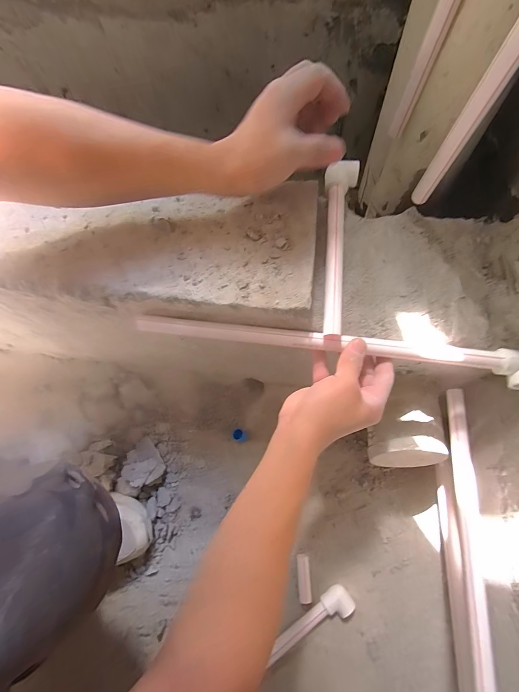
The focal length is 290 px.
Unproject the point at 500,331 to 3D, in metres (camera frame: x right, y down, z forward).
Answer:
(0.287, -0.016, 0.338)

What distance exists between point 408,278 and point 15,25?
0.91 metres

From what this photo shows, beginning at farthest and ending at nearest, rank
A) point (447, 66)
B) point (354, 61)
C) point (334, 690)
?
point (354, 61) → point (334, 690) → point (447, 66)

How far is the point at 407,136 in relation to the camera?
0.40 m

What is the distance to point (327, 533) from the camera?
0.51 m

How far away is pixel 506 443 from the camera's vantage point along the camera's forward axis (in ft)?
1.15

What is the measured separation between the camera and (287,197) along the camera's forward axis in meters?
0.38

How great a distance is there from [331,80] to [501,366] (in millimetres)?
340

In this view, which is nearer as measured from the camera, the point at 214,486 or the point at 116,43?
the point at 214,486

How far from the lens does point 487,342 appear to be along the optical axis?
0.34 m

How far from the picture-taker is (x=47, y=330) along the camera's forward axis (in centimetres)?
47.9

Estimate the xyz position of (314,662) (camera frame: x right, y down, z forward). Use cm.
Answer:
(8.8, 51.1, 43.9)

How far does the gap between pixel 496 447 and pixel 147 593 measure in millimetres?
599

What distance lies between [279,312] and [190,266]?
0.12 meters

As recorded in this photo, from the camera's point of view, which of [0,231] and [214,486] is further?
[214,486]

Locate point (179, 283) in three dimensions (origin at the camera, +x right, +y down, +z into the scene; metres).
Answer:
(-0.089, -0.068, 0.338)

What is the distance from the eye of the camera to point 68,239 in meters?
0.37

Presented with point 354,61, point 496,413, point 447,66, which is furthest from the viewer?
point 354,61

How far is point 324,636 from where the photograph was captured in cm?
44.5

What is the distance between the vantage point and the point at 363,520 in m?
0.50

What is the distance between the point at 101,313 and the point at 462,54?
49.5cm

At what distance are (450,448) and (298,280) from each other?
310 mm
